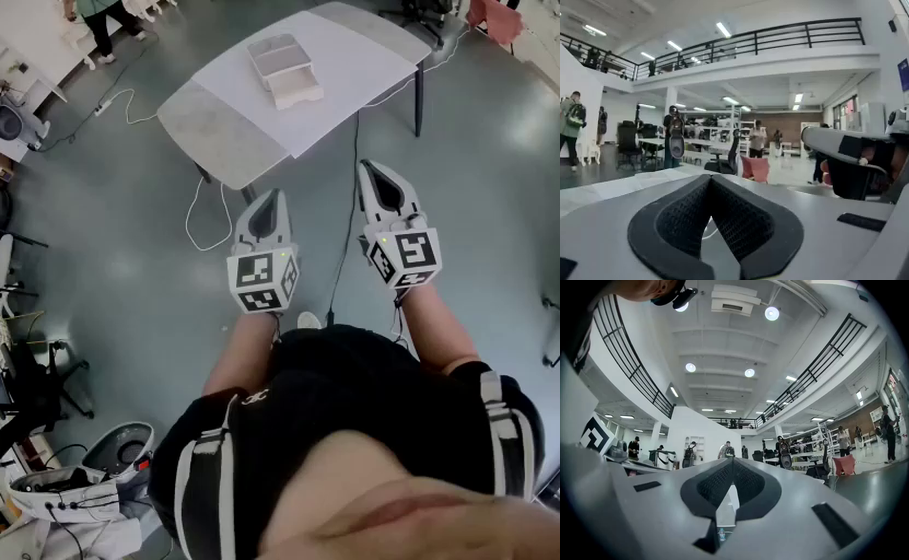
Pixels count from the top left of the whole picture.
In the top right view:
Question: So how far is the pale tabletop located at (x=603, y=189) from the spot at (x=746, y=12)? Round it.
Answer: roughly 535 cm

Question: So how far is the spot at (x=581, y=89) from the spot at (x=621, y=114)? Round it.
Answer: roughly 369 cm

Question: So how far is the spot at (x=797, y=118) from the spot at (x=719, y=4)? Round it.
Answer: roughly 693 cm

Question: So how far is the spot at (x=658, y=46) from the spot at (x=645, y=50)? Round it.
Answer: roughly 109 cm

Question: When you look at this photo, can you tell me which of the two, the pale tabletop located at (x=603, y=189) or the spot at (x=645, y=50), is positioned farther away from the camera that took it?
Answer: the spot at (x=645, y=50)

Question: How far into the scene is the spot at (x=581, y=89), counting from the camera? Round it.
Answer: roughly 229 cm

